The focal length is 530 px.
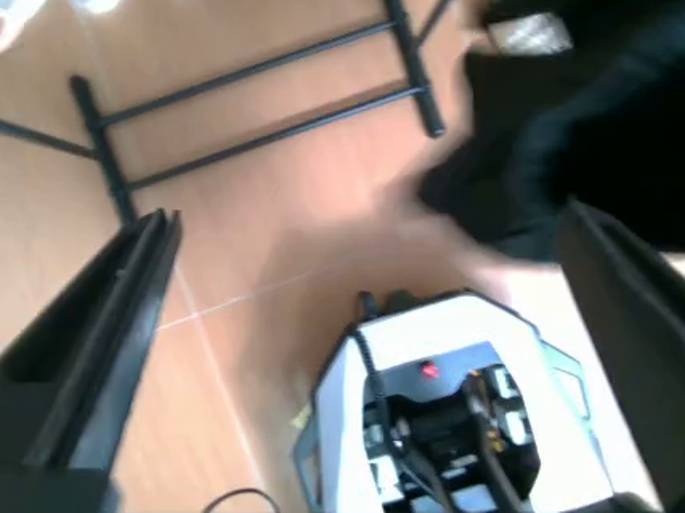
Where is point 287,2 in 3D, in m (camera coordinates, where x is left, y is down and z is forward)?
(0.128, -0.595, 1.203)

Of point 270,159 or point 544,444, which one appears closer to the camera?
point 544,444

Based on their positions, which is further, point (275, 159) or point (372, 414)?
point (275, 159)

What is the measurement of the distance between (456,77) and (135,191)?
0.804 m

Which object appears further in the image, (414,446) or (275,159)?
(275,159)

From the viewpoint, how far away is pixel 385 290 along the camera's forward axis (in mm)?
1263

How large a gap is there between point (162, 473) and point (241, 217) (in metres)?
0.644

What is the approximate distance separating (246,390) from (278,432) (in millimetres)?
127

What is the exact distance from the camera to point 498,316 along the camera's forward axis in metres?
1.021

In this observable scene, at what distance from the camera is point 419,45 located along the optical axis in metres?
1.134

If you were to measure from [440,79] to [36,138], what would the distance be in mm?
868

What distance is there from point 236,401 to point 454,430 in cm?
51.7

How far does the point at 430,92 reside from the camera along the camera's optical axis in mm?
1207

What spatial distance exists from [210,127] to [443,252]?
62.5 cm

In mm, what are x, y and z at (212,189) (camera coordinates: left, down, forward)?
(307, -158, 1223)

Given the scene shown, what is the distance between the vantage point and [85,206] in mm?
1205

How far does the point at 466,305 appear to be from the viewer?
3.316 feet

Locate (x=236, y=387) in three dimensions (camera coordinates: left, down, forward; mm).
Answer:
(254, 312, 1250)

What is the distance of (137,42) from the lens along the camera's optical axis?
3.894ft

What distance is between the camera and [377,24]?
120.3 cm

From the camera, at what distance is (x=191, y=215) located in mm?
1217
